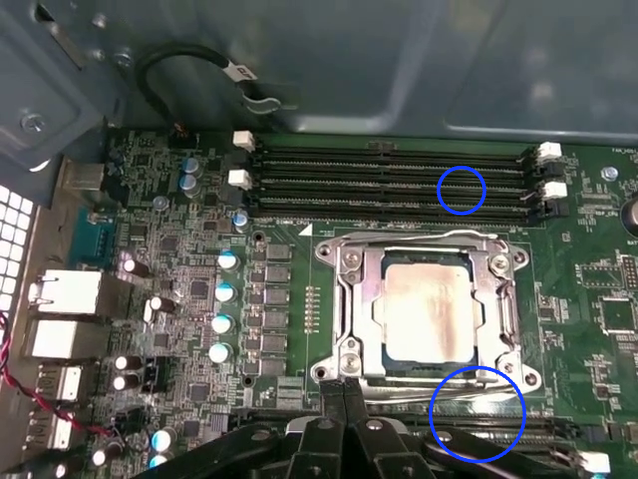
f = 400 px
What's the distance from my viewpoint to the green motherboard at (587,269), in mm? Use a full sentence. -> The green motherboard at (587,269) has a depth from the camera of 190 mm.
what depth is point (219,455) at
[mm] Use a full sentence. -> The camera is separated from point (219,455) by 93 mm.
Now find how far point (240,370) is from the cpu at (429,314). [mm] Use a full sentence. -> From the cpu at (429,314) to point (240,370) it is 87 mm.
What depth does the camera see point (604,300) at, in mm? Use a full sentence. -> Seen from the camera, point (604,300) lies at a depth of 186 mm.
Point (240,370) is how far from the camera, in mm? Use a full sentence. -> Point (240,370) has a depth from the camera of 175 mm.
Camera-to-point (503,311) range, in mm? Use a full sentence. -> Along the camera's viewing axis, point (503,311) is 178 mm out.
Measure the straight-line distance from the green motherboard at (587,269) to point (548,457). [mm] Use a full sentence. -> Taking depth into account, the green motherboard at (587,269) and point (548,457) are 88 mm apart.
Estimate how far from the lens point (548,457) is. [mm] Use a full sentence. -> The distance from the camera to point (548,457) comes out to 163 mm.
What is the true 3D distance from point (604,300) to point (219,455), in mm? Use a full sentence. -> The Euclidean distance from point (604,300) to point (219,455) measures 186 mm.
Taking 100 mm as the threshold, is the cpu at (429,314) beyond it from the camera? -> Yes.
